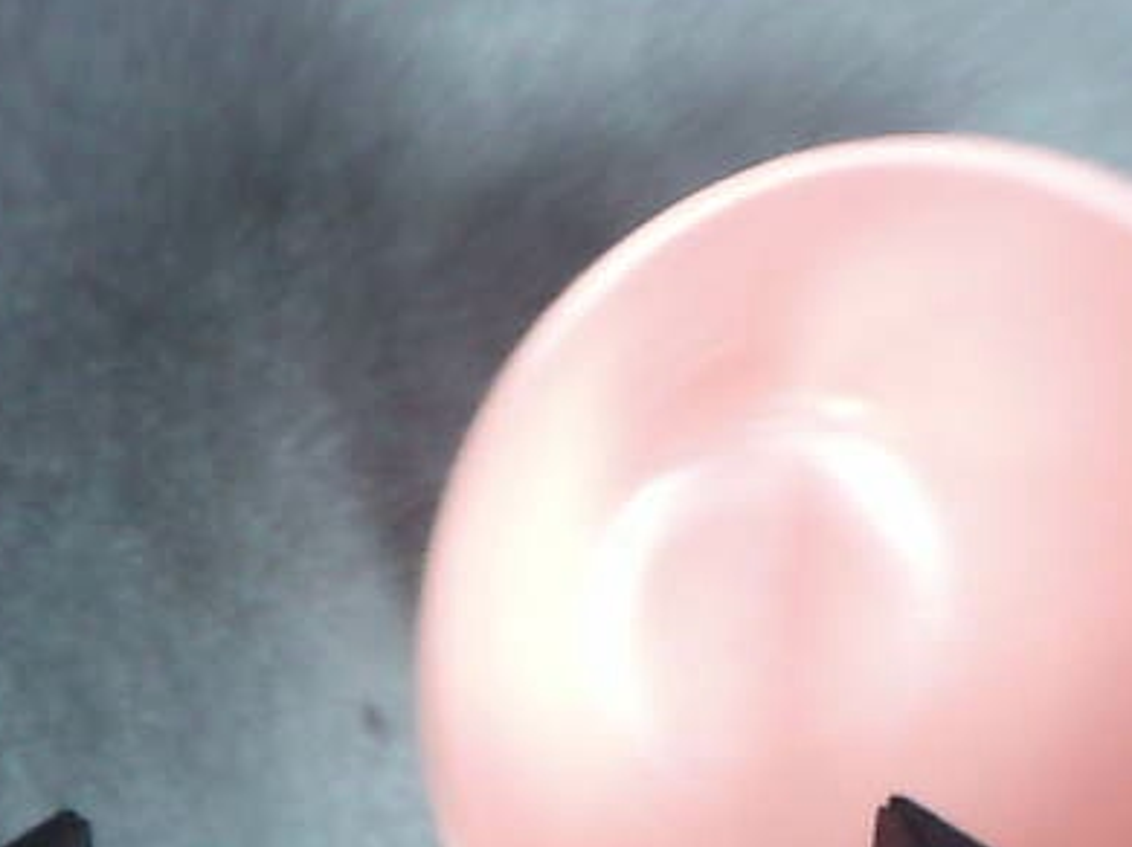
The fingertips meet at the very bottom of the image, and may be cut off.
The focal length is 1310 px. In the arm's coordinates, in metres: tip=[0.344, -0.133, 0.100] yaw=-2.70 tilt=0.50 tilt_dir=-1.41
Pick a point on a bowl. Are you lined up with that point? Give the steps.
Bowl: at (927, 474)
Spot straight below the gripper: (477, 827)
Error right in the image ≈ 0.072 m
Error up in the image ≈ 0.045 m
Image right, in the arm's axes = (cos(yaw), sin(yaw)) = (cos(-2.70), sin(-2.70)) = (-0.904, -0.427)
Image up, in the arm's axes = (-sin(yaw), cos(yaw)) = (0.427, -0.904)
Move = error right × image right + error up × image up = 0.072 × (-0.904, -0.427) + 0.045 × (0.427, -0.904) = (-0.046, -0.071) m
Target = tip + move = (0.344, -0.133) + (-0.046, -0.071) = (0.298, -0.204) m
Distance to move = √((-0.046)² + (-0.071)²) = 0.085 m
Lined up (within 0.02 m)? 0.085 ≥ 0.02, so no
